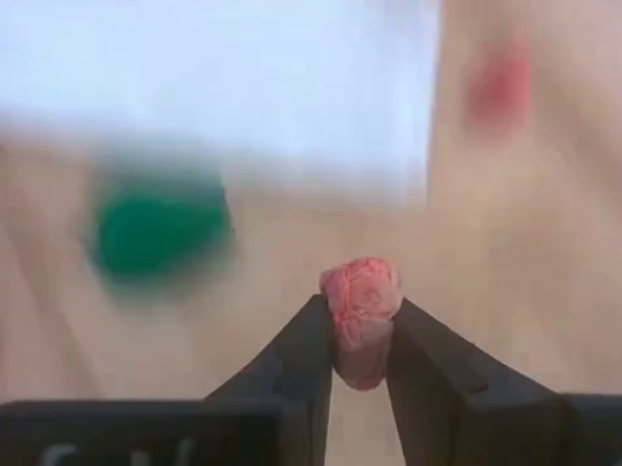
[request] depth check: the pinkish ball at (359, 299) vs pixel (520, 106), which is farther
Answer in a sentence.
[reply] Between the pinkish ball at (359, 299) and pixel (520, 106), the object deeper in the scene is pixel (520, 106).
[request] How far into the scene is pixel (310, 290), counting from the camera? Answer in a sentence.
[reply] The estimated depth of pixel (310, 290) from the camera is 8.0 inches.
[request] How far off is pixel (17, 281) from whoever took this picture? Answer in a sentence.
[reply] The depth at pixel (17, 281) is 7.6 inches.
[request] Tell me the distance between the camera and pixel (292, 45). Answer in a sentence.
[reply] Along the camera's viewing axis, pixel (292, 45) is 8.6 inches out.
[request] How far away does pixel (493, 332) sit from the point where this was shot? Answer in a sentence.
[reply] From where the picture was taken, pixel (493, 332) is about 8.1 inches away.
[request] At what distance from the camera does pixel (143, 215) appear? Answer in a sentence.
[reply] Seen from the camera, pixel (143, 215) lies at a depth of 7.8 inches.
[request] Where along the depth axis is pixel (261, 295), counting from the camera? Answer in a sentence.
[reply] By my estimate, pixel (261, 295) is 7.9 inches from the camera.
